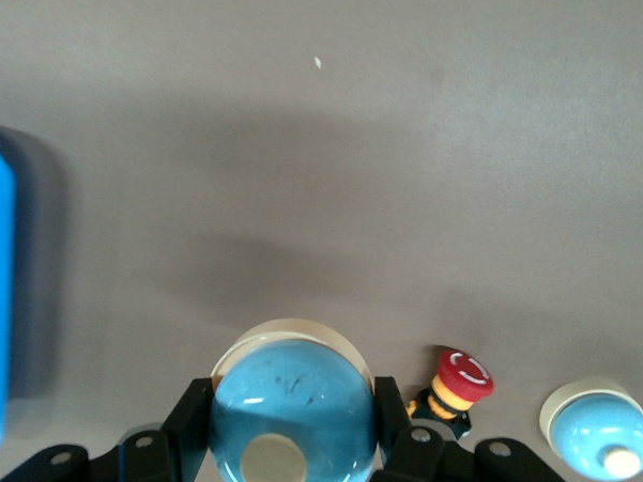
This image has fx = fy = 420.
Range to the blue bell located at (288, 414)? Maybe 0.123 metres.
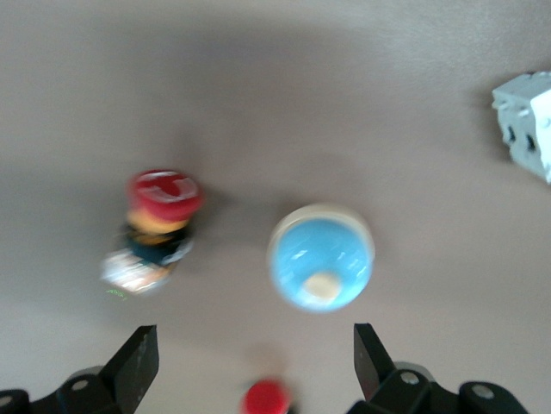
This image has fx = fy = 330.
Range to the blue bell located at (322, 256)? Maybe 0.175 metres.
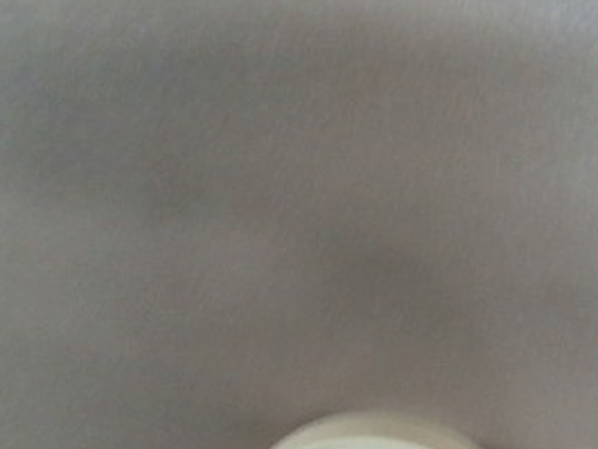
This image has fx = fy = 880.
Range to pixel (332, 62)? Maybe 0.161 metres.
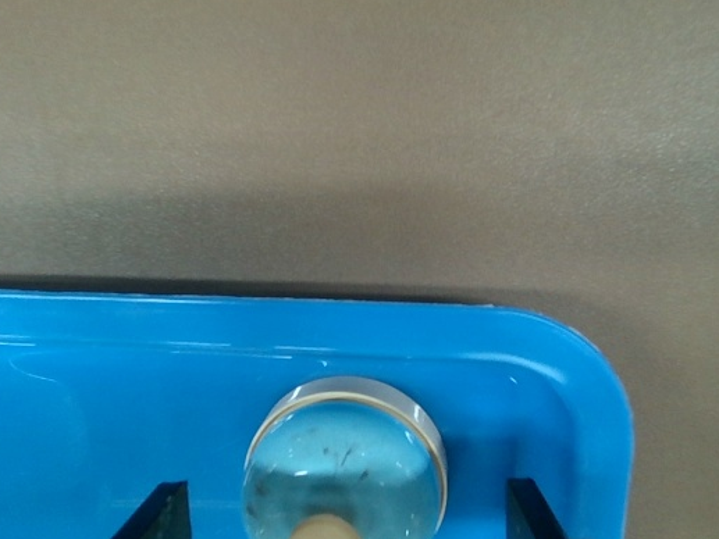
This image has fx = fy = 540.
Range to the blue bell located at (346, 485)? Maybe 0.137 metres.
